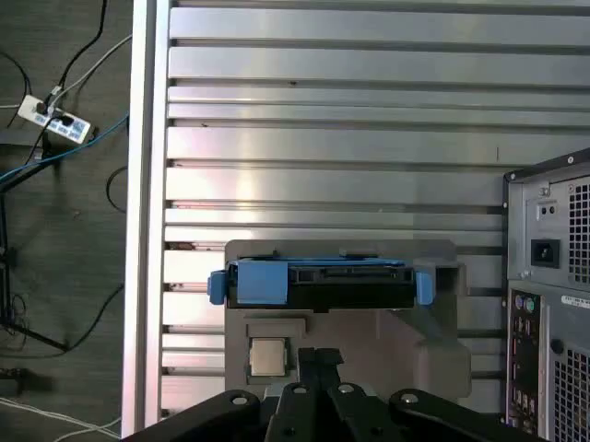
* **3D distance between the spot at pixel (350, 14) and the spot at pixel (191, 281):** 0.305 metres
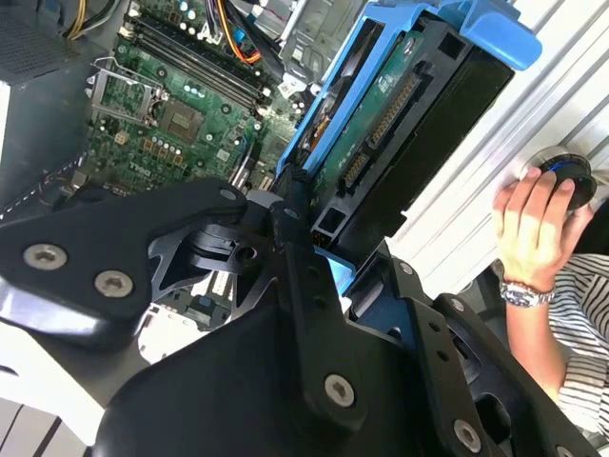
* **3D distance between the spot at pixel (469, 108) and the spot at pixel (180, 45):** 0.351 metres
